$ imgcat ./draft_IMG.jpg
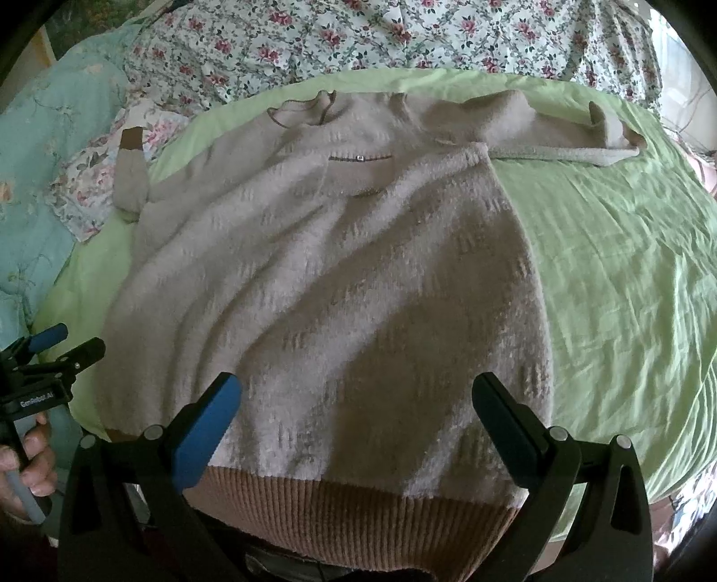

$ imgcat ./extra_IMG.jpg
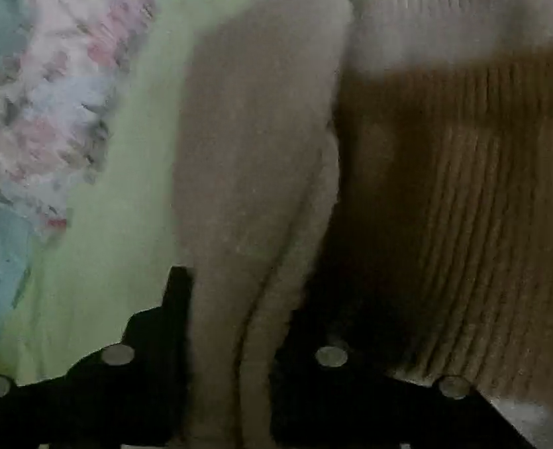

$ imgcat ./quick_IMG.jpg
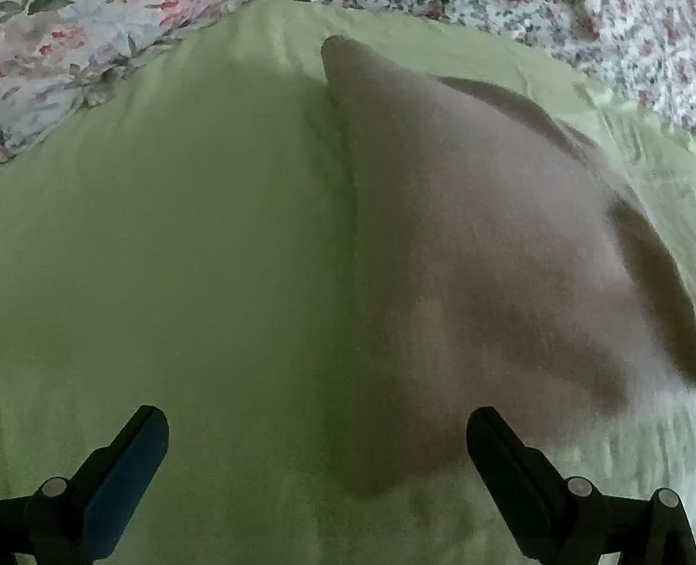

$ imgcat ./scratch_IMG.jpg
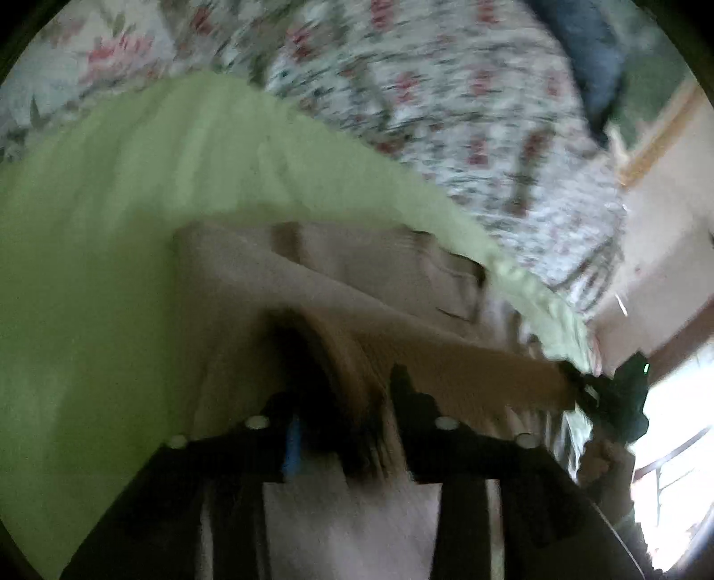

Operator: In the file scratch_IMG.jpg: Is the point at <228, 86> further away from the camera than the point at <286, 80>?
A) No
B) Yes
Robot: A)
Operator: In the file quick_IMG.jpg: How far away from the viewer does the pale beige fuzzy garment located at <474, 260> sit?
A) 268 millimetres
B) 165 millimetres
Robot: B)
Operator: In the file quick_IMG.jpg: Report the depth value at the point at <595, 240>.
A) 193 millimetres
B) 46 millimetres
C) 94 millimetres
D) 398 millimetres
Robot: A)
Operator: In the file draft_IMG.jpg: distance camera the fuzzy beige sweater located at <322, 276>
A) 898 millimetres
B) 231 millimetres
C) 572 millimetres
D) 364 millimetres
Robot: B)
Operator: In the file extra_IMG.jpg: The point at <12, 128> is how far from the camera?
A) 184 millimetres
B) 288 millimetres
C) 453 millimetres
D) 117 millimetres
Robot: C)
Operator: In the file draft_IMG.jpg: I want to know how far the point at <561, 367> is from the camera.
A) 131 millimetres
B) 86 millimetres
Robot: A)
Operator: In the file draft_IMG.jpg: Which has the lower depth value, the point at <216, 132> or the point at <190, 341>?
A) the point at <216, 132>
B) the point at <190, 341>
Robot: B)
